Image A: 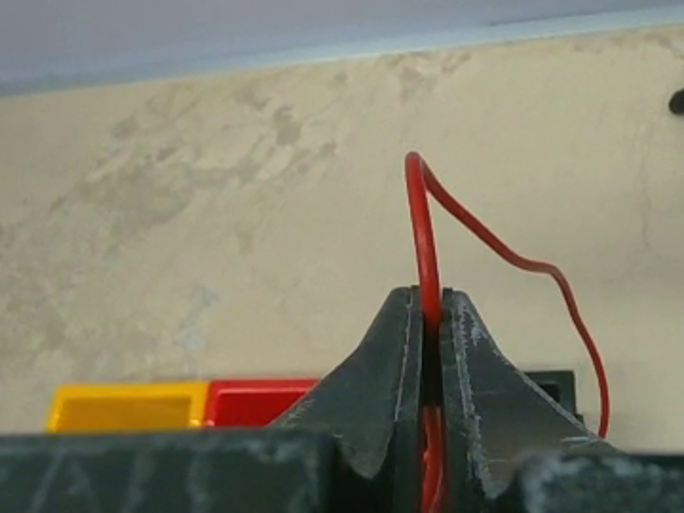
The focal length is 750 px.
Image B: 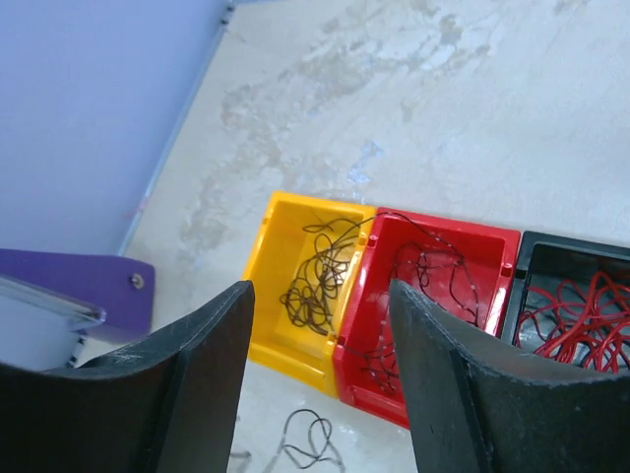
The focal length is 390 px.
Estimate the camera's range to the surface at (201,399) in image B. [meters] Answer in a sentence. The surface at (201,399) in image B sits 0.087 metres from the camera.
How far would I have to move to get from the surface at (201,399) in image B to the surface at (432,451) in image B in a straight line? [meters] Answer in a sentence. Measured point to point, the surface at (201,399) in image B and the surface at (432,451) in image B are 0.055 metres apart.
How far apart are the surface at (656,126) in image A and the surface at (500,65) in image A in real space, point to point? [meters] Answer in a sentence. Measured in 3D, the distance from the surface at (656,126) in image A to the surface at (500,65) in image A is 0.152 metres.
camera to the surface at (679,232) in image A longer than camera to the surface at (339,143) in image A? Nope.
